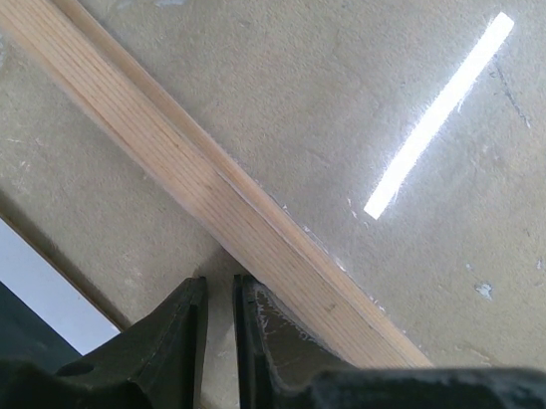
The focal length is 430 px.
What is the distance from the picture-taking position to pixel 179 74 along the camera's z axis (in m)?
0.132

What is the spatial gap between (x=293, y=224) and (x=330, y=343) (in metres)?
0.047

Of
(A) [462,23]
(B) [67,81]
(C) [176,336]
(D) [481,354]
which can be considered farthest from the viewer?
(D) [481,354]

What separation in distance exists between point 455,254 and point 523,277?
1.19 inches

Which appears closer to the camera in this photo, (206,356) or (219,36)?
(219,36)

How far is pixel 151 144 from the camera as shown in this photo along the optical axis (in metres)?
0.131

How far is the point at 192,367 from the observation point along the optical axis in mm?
106

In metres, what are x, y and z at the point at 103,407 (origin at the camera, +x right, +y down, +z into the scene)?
(-0.017, 0.021, 0.042)

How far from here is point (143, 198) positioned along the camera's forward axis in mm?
138

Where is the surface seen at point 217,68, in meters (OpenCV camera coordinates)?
(-0.018, -0.042, 0.133)

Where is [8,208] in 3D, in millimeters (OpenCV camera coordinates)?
(-86, 1, 132)

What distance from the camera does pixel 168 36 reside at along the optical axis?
0.423 feet

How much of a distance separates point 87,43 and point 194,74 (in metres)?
0.032

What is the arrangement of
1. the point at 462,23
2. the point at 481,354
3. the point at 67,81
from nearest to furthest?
the point at 67,81, the point at 462,23, the point at 481,354

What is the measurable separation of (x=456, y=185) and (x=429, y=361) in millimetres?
69

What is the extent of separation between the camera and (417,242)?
157mm

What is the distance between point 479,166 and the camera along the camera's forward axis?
15.4 centimetres

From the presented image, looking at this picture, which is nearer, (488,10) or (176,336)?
(176,336)

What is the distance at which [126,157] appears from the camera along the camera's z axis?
0.135 m

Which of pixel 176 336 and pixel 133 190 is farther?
pixel 133 190

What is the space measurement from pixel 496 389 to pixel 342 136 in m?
0.117

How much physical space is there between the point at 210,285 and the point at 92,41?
86 mm

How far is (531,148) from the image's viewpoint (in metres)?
0.156
